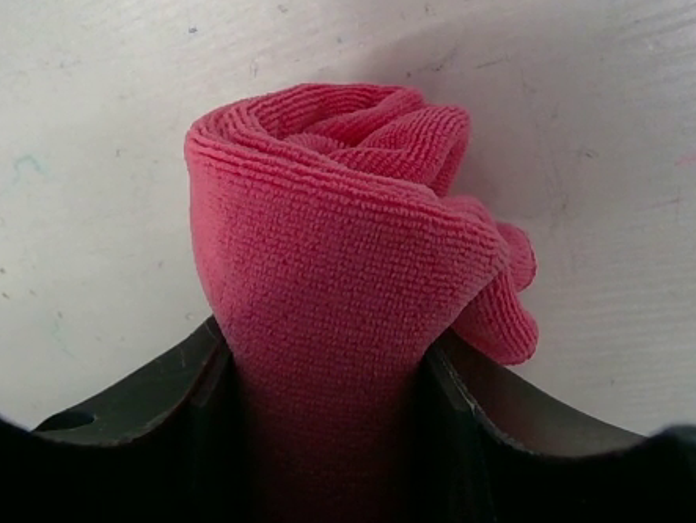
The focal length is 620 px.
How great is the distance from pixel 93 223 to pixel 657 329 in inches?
7.99

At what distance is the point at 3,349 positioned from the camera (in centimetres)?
30.7

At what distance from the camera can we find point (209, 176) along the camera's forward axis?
0.104m

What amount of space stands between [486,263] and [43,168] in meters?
0.190

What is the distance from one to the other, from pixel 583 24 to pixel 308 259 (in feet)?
0.332

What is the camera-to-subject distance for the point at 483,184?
0.182m

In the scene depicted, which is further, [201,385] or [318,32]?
[318,32]

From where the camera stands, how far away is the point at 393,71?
0.560 feet

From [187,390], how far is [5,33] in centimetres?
17.5

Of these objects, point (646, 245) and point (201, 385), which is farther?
point (646, 245)

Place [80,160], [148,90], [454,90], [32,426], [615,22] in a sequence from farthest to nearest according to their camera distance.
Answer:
[32,426] → [80,160] → [148,90] → [454,90] → [615,22]

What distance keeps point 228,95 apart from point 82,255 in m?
0.106

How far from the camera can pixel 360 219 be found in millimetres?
95

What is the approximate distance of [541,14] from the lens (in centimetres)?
15.2

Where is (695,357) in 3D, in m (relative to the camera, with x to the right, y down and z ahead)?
(0.107, 0.029, 0.193)

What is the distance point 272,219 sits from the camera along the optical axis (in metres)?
0.099

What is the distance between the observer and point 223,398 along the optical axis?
96 mm

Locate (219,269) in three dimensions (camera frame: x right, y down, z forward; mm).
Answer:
(-22, 1, 106)

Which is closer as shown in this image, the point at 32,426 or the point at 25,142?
the point at 25,142

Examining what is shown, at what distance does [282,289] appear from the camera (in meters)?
0.100

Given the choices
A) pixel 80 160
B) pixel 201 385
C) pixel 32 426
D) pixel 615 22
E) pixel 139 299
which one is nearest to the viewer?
pixel 201 385

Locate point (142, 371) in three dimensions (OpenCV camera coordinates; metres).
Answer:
(-0.032, 0.017, 0.095)

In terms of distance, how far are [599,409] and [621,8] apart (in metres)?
0.133
